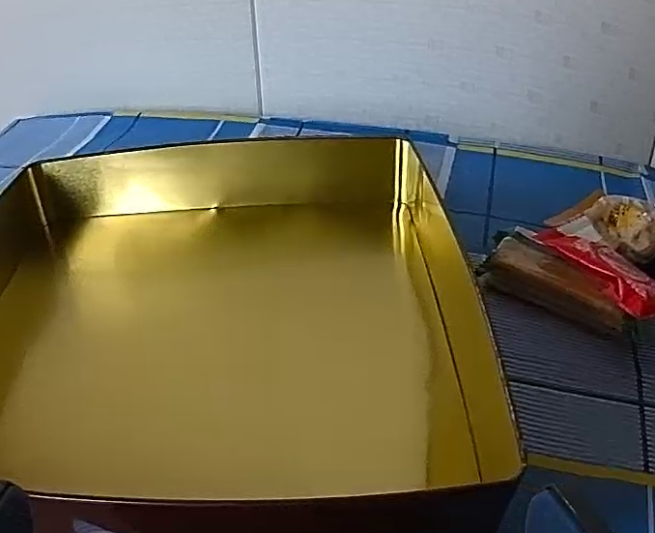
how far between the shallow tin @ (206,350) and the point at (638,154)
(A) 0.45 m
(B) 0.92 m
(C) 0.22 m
A
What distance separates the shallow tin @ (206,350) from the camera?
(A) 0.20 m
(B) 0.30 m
B
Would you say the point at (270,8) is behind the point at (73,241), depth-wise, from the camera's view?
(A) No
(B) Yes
B
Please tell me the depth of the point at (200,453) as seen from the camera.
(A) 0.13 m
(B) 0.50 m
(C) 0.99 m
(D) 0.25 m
D
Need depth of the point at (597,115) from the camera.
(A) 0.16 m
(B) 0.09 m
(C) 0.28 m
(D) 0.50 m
D
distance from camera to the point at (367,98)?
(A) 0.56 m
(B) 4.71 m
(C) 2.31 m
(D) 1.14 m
A
